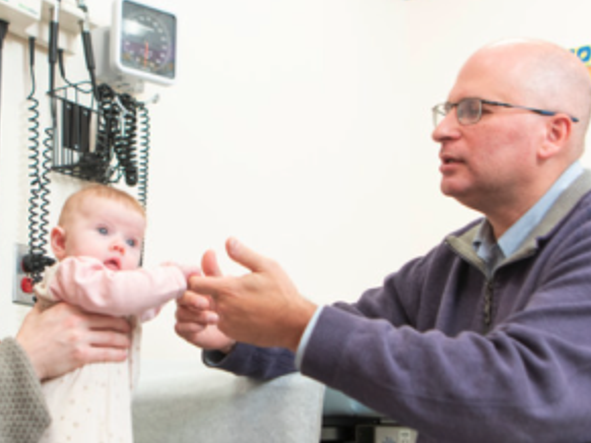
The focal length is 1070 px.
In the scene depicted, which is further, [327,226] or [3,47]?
[327,226]

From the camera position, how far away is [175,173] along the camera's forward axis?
314 cm

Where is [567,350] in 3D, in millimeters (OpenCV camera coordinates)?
(377, 178, 1576)

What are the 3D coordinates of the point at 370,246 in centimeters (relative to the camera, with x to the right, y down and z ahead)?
(29, 10, 430)

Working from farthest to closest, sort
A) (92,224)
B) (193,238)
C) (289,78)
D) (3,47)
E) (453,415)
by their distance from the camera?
1. (289,78)
2. (193,238)
3. (3,47)
4. (92,224)
5. (453,415)

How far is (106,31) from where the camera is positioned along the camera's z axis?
2.79 metres

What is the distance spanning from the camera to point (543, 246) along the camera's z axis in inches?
73.2

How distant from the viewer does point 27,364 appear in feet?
4.83

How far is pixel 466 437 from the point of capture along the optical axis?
1571 mm

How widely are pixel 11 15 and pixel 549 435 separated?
159 cm

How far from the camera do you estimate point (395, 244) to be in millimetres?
4497

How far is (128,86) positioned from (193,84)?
44cm

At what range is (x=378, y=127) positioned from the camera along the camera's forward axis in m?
4.47

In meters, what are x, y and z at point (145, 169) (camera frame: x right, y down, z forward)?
(-0.41, -0.14, 2.93)

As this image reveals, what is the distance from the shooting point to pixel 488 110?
2032 millimetres

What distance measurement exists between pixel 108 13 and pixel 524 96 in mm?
1323

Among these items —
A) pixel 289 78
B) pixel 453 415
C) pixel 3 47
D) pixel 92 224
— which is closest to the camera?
pixel 453 415

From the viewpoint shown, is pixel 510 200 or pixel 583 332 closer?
pixel 583 332

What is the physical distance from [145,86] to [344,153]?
1.33 metres

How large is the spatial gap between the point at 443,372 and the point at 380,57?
3.13 meters

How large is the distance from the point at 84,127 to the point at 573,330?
1526 mm

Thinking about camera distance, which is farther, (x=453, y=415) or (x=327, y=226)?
(x=327, y=226)

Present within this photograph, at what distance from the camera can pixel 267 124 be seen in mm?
3658
